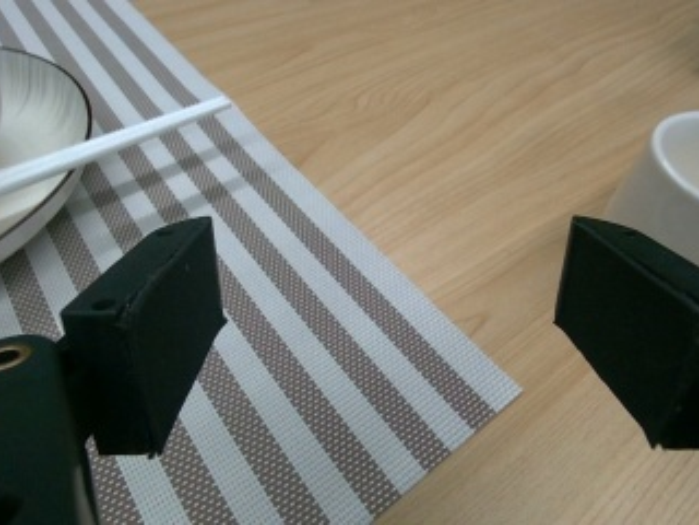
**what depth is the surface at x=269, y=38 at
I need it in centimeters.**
Roughly 34.3 cm.

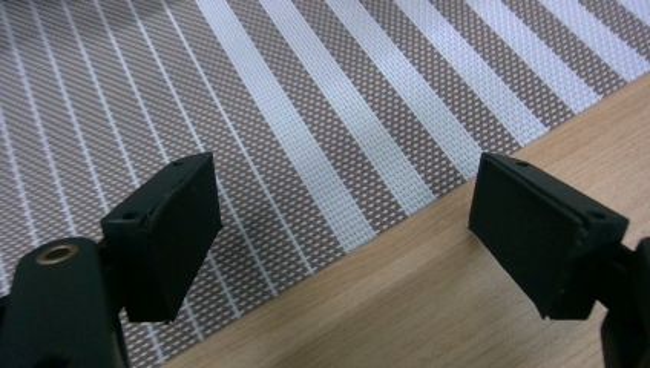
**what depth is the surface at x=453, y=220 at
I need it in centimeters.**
Roughly 10.3 cm.

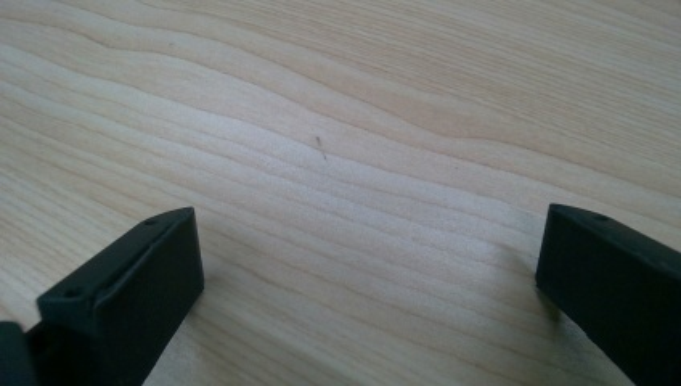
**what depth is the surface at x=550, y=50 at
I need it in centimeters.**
Roughly 13.7 cm.

